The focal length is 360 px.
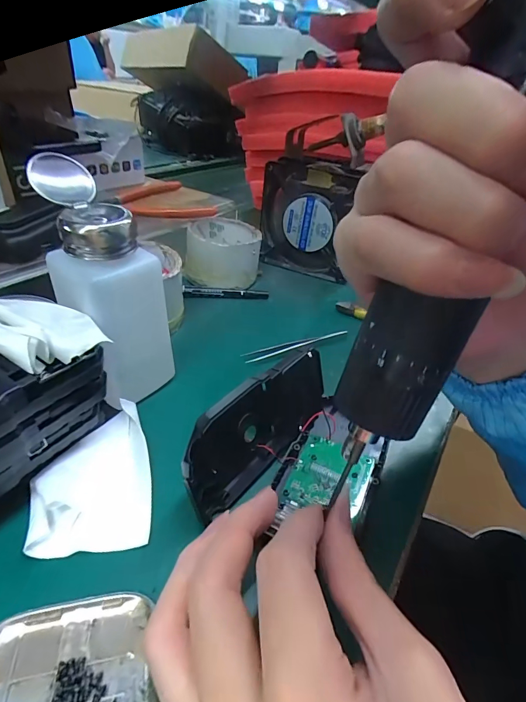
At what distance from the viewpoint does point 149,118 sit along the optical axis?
3.014ft

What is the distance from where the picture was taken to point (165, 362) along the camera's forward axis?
27.1cm

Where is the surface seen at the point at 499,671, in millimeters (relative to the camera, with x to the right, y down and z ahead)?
(183, 248, 281)

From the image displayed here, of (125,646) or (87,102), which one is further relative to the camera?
(87,102)

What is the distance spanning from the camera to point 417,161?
0.322 feet

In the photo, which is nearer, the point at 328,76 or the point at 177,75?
the point at 328,76

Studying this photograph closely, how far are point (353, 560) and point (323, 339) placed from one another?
212 millimetres

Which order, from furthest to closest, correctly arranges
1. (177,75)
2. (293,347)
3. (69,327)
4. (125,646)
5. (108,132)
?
(177,75)
(108,132)
(293,347)
(69,327)
(125,646)

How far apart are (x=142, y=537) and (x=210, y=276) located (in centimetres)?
26.5

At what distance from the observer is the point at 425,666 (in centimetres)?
11.5

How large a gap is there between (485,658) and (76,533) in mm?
328

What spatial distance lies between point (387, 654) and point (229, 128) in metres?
1.09

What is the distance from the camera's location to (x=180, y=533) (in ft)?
0.64

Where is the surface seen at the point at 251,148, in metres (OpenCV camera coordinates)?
(-0.021, -0.347, 0.624)

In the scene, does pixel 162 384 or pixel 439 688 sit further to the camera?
pixel 162 384

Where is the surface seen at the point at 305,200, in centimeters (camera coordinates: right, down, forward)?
(4.7, -16.5, 40.1)

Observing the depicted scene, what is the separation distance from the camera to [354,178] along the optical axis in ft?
1.23

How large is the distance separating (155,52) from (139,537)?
1.05 m

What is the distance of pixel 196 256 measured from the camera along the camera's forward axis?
1.246ft

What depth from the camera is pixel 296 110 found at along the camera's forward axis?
22.72 inches

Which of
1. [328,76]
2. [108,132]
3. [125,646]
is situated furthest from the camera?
[328,76]

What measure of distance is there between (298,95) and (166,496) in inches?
23.34

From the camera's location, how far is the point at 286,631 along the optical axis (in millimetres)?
102
